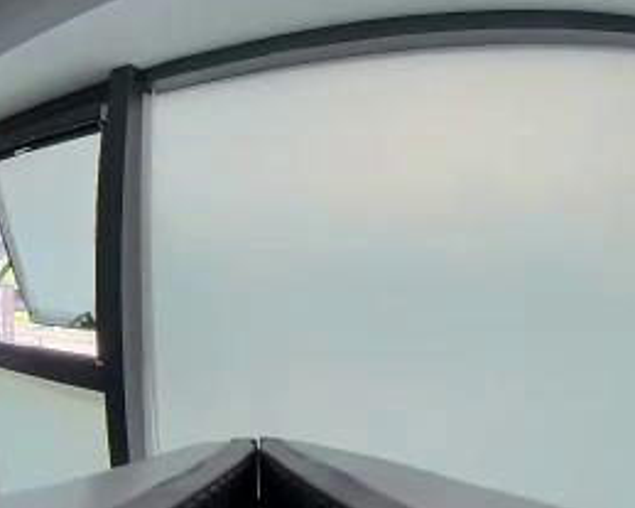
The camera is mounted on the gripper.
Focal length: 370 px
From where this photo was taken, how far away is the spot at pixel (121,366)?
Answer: 84.9 cm
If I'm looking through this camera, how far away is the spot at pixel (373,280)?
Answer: 84.8 cm
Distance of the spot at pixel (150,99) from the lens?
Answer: 94.0 cm
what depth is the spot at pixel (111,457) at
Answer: 84.6 cm
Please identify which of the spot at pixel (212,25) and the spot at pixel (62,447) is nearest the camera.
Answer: The spot at pixel (212,25)
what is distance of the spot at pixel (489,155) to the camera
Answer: 80.9 cm
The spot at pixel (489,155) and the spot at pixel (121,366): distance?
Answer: 102.9 cm
